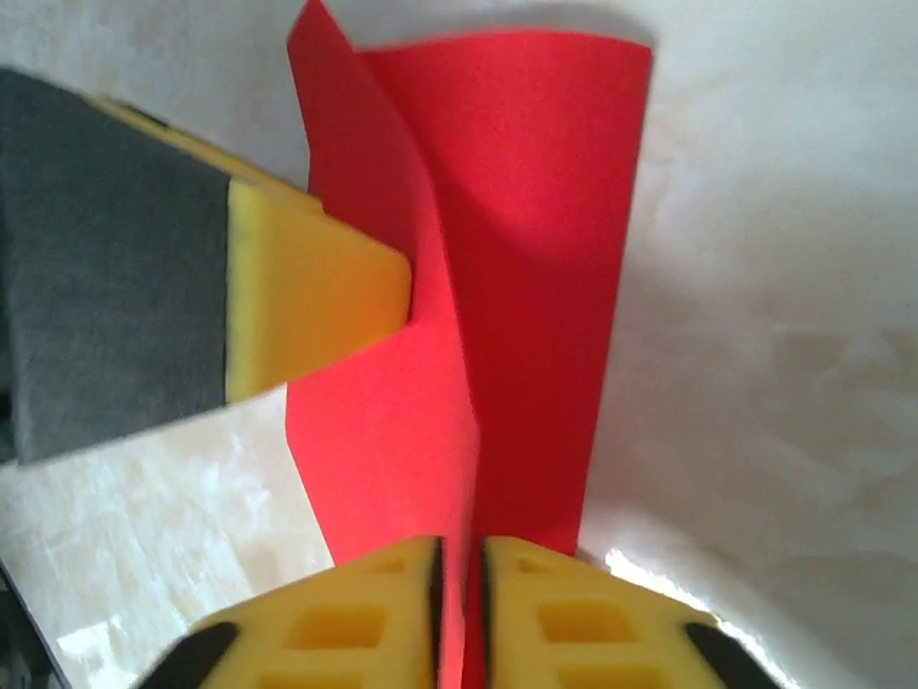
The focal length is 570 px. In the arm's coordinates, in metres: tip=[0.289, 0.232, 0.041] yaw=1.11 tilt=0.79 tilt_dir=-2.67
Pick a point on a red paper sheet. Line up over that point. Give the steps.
Red paper sheet: at (476, 151)
Going straight down, the gripper lands at: (545, 523)
Error right in the image ≈ -0.011 m
Error up in the image ≈ 0.075 m
Image right, in the arm's axes = (cos(yaw), sin(yaw)) = (cos(1.11), sin(1.11)) = (0.445, 0.896)
Image up, in the arm's axes = (-sin(yaw), cos(yaw)) = (-0.896, 0.445)
Move = error right × image right + error up × image up = -0.011 × (0.445, 0.896) + 0.075 × (-0.896, 0.445) = (-0.072, 0.024) m
New position = tip + move = (0.289, 0.232) + (-0.072, 0.024) = (0.217, 0.256) m
Length of the move = √((-0.072)² + 0.024²) = 0.076 m
Lined up before moving (within 0.02 m)? 0.076 ≥ 0.02, so no
